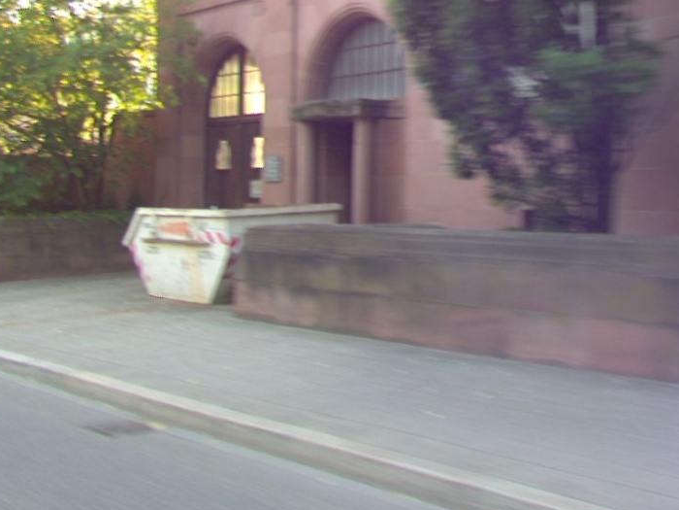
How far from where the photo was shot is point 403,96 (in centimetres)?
1498

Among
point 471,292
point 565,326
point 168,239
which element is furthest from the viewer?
point 168,239

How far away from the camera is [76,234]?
18.8 metres

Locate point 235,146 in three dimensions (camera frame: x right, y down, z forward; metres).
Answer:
(-1.90, -2.03, 18.98)

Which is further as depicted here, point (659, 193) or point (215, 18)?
point (215, 18)

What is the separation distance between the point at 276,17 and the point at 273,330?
24.1ft

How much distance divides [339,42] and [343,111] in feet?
6.52

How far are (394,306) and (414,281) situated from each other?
0.42 metres

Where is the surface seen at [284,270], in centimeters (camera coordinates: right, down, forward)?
(-57, 16, 1129)

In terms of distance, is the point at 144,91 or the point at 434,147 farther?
the point at 144,91

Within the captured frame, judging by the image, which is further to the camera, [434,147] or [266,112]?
[266,112]

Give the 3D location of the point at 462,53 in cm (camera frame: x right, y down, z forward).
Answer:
(108, -174, 852)

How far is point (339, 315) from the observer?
10446mm

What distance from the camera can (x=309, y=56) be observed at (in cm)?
1637

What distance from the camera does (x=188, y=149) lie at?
1970cm

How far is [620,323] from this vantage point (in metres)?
7.54

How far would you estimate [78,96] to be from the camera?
1721 centimetres

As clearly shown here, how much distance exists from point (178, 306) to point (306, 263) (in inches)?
144

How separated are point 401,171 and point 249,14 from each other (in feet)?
16.1

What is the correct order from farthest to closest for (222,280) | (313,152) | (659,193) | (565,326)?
(313,152), (222,280), (659,193), (565,326)

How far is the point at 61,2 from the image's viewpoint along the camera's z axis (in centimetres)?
1682

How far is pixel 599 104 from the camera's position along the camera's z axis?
7.36m

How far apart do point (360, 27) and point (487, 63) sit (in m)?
7.98
